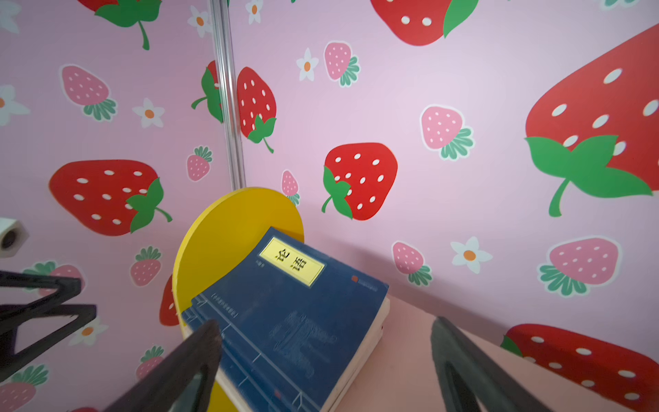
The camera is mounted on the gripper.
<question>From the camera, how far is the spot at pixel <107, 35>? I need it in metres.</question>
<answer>Estimated at 0.470m.</answer>
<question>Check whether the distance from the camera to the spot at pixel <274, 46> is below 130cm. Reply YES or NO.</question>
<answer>YES</answer>
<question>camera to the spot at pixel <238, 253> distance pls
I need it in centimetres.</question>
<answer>It's 30.2cm away.</answer>
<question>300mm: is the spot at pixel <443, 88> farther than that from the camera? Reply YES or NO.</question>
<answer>YES</answer>
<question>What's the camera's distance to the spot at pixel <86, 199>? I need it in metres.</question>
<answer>Its depth is about 0.483m.</answer>
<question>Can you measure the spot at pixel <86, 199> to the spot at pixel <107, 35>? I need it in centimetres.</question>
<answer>31.8cm</answer>
